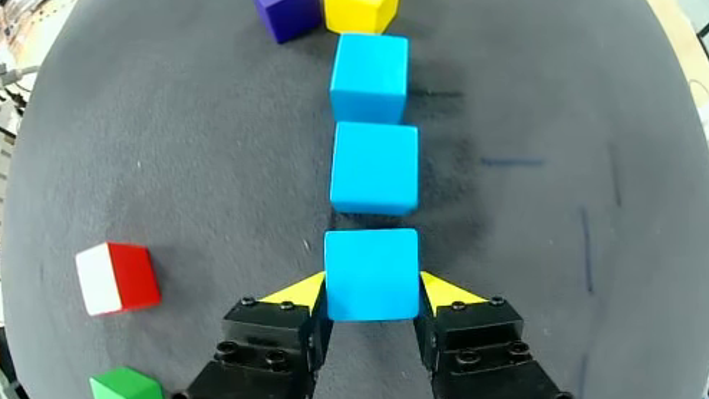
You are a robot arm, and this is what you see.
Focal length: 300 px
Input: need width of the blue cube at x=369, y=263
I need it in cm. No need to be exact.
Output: roughly 3 cm
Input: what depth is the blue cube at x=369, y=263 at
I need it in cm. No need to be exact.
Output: roughly 9 cm
